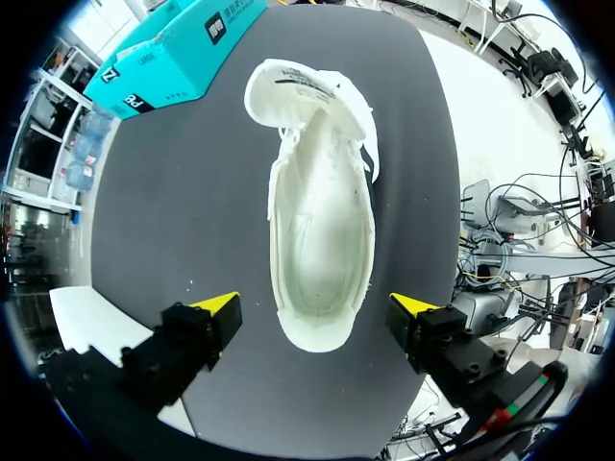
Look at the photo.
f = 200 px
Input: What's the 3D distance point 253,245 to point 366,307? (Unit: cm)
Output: 15.2 centimetres.
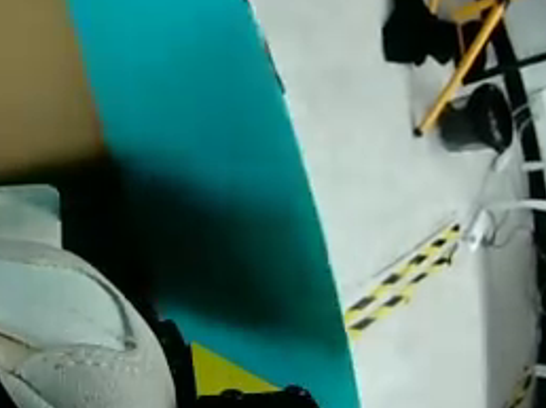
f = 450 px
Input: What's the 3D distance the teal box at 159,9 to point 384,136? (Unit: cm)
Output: 152.4 centimetres.
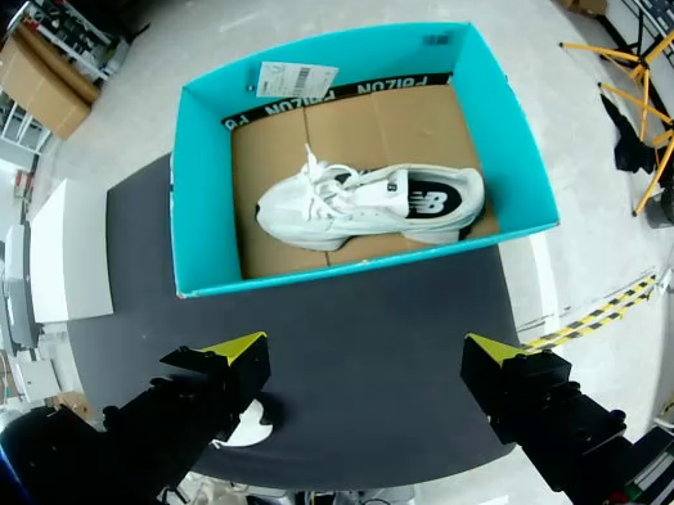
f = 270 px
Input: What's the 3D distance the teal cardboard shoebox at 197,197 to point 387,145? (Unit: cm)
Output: 28.1 centimetres.
